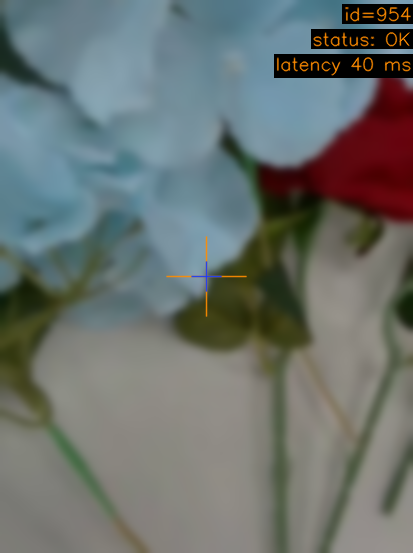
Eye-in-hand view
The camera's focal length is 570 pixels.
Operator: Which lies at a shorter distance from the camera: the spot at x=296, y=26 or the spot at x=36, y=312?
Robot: The spot at x=296, y=26
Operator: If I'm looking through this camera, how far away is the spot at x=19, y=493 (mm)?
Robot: About 226 millimetres
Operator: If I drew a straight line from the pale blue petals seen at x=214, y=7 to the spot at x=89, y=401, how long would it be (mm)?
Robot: About 162 millimetres
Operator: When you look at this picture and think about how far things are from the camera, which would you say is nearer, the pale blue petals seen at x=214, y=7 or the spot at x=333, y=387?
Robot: The pale blue petals seen at x=214, y=7
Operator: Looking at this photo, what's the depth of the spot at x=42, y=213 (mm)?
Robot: About 145 millimetres
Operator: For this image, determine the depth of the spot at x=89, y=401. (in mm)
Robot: About 235 millimetres
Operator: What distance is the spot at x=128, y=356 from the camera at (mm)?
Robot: About 240 millimetres
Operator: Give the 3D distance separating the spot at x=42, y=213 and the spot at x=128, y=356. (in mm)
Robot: About 107 millimetres
